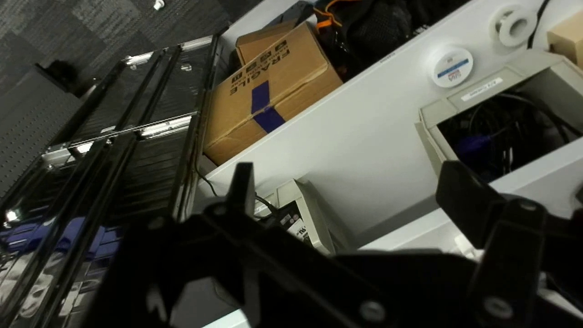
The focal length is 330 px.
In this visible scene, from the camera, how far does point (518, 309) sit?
67mm

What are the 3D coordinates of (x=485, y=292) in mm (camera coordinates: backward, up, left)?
(-72, -27, -41)

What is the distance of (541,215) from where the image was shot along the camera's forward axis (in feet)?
0.333

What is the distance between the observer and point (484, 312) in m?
0.067

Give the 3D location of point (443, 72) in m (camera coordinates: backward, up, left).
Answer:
(-0.496, 0.137, -0.225)

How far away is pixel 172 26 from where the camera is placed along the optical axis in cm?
157.2

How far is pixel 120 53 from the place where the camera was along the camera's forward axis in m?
1.627

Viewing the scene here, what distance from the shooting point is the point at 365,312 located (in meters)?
0.067

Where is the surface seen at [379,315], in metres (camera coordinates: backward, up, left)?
(-0.066, -0.030, -0.017)

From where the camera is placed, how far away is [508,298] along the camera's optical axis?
0.228 ft

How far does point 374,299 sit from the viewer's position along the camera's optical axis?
6.9cm

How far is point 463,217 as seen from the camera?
0.134 meters
